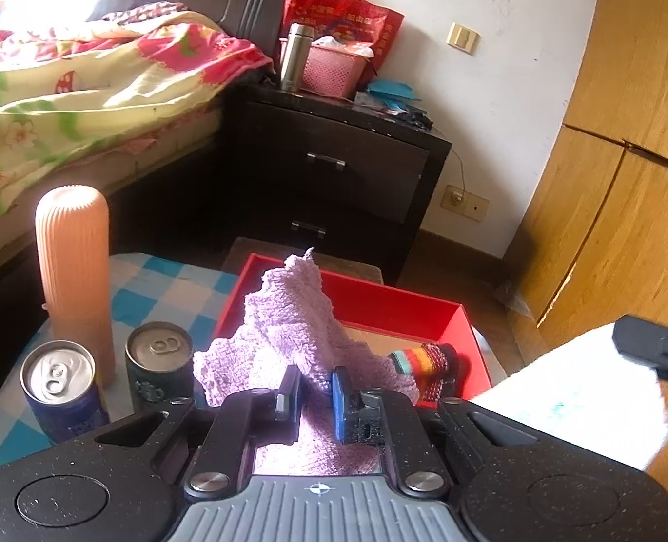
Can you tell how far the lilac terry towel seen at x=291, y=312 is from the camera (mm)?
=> 141 millimeters.
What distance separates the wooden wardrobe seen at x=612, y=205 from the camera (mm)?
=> 704 millimeters.
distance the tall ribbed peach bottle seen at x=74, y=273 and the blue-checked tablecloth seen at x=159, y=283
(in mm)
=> 230 millimeters.
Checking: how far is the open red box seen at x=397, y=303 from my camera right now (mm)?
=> 454 millimeters.
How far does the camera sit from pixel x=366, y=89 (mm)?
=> 942 millimeters.
